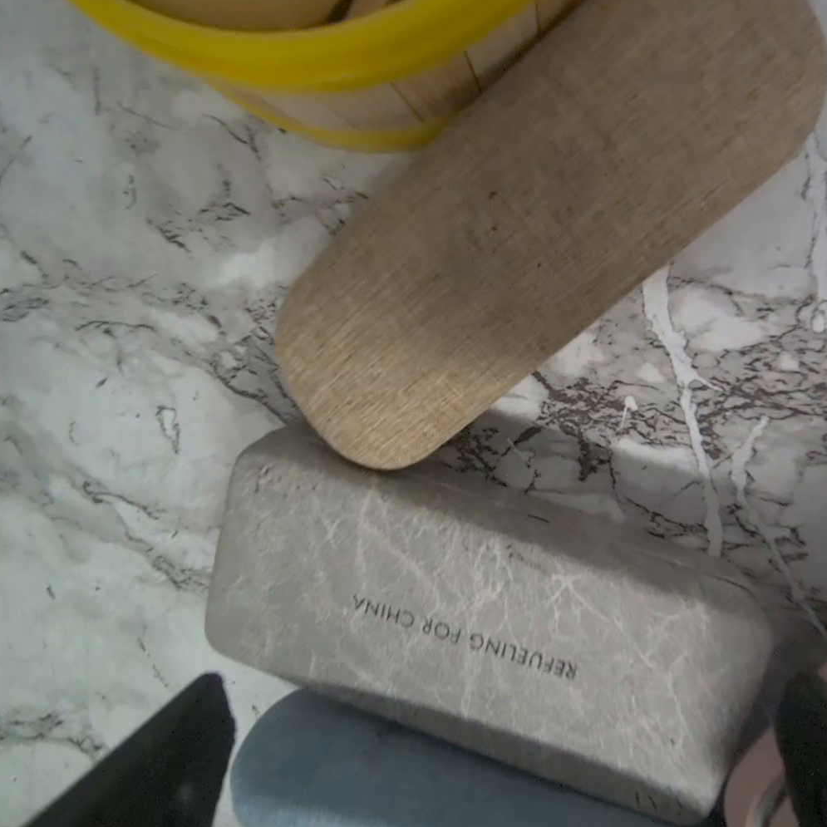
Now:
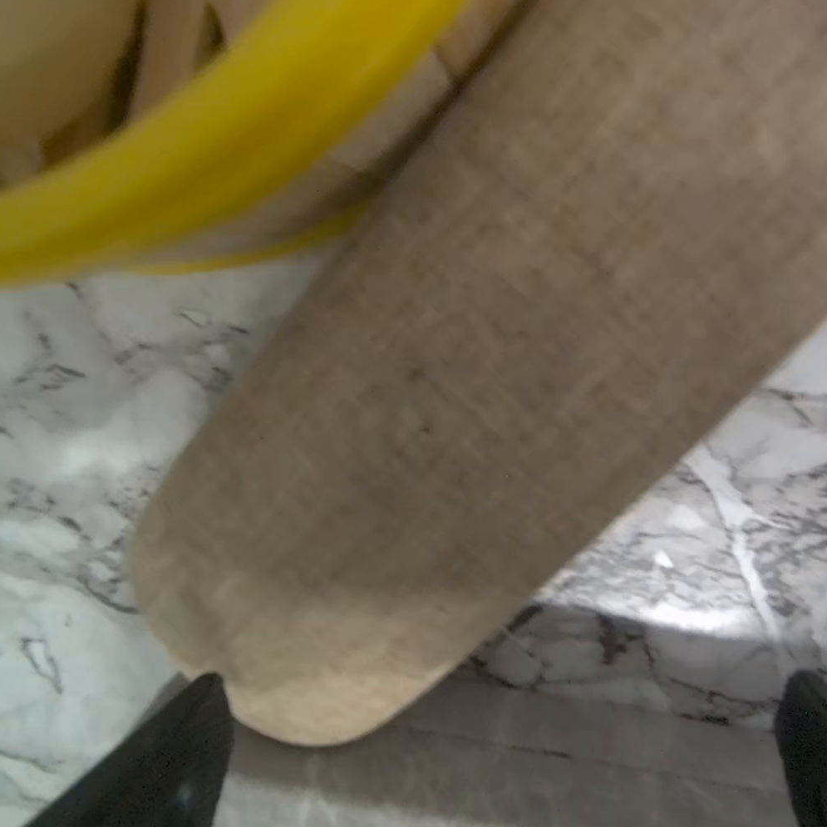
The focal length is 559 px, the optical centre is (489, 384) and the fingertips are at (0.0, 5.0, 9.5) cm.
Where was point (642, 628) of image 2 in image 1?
[610, 455]
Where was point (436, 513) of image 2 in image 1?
[491, 284]
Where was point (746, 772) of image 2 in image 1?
[671, 555]
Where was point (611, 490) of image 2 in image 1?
[599, 285]
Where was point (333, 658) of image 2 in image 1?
[408, 385]
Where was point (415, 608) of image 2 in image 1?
[468, 352]
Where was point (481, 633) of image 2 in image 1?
[505, 379]
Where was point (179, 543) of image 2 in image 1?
[322, 296]
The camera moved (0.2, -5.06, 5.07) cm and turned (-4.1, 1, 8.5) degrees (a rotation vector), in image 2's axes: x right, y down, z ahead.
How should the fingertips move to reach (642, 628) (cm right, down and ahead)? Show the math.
In image 1: (610, 455)
Lens distortion: small
With the camera's turn undone = (610, 455) rotated by (4.1, -1, -8.5) degrees = (605, 397)
Disparity in y = 397 − 628 = -231 px
Pixels from centre = 397 − 384 = 13 px
Depth = (focal length × move down − pixels from centre × move ahead) ÷ disparity = (559 × (-5.06) − 13 × 5.07) ÷ (-231) = (-2828.54 − 65.91) ÷ (-231) = -2894.45 ÷ (-231) = 12.5 cm
Right of the camera ≈ 3.5 cm
Down from the camera ≈ 5.1 cm
From the fingertips = (right, down, depth) − fingertips = (3.5, 5.1, 12.5) − (0.0, 5.0, 9.5) = (3.5, 0.1, 3.0) cm
Between the fingers? no
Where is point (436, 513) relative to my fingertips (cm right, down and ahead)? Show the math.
In image 1: (491, 284)
Lens distortion: small
With the camera's turn undone = (491, 284) rotated by (4.1, -1, -8.5) degrees = (463, 244)
Disparity in y = 244 − 513 = -269 px
Pixels from centre = 244 − 384 = -140 px
Depth = (focal length × move down − pixels from centre × move ahead) ÷ disparity = (559 × (-5.06) − (-140) × 5.07) ÷ (-269) = (-2828.54 − (-709.8)) ÷ (-269) = -2118.74 ÷ (-269) = 7.9 cm
Right of the camera = (x − centre x) × depth ÷ focal length = (436 − 489) × 7.9 ÷ 559 = -0.7 cm
Down from the camera = (y − centre y) × depth ÷ focal length = (513 − 384) × 7.9 ÷ 559 = 1.8 cm
From the fingertips = (right, down, depth) − fingertips = (-0.7, 1.8, 7.9) − (0.0, 5.0, 9.5) = (-0.7, -3.2, -1.6) cm
Between the fingers? no
